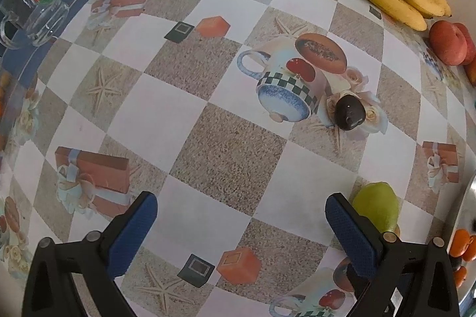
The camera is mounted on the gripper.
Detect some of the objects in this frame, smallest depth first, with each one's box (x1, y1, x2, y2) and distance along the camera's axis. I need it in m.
- green fruit: [352, 182, 399, 233]; 0.105 m
- black olive: [335, 94, 366, 131]; 0.133 m

